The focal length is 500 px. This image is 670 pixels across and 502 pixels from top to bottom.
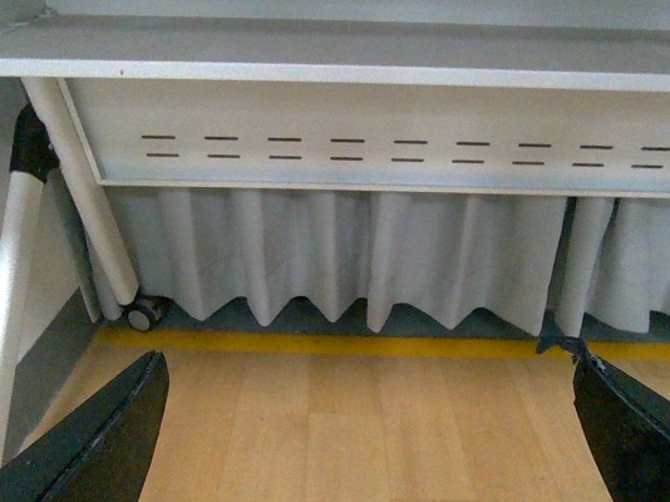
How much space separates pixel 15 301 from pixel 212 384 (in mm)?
336

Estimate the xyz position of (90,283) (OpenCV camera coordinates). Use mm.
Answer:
(-449, 59, 901)

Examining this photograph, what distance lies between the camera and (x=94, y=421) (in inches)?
2.97

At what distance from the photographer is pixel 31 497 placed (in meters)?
0.06

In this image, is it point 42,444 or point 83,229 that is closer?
point 42,444

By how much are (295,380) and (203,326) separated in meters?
0.20

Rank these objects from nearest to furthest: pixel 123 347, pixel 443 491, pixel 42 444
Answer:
pixel 42 444
pixel 443 491
pixel 123 347

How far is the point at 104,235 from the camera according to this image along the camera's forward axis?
0.80 metres

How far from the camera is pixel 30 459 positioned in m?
0.07

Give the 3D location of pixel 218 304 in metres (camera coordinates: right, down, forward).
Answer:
(-0.220, 0.101, 0.941)

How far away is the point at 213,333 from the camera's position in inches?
35.26

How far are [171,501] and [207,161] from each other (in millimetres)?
477

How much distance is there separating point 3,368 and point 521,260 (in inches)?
30.03

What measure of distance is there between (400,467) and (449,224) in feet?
1.27

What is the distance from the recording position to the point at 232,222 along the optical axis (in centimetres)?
83.9

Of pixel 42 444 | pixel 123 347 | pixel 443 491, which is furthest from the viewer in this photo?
pixel 123 347

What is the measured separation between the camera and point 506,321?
0.95 metres

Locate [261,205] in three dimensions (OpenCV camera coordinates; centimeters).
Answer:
(-11.8, -7.3, 79.8)

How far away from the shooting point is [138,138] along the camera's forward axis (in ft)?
2.32

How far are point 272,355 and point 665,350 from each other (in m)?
0.69

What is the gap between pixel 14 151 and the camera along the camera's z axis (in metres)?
0.61

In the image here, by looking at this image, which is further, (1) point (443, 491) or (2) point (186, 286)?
(2) point (186, 286)
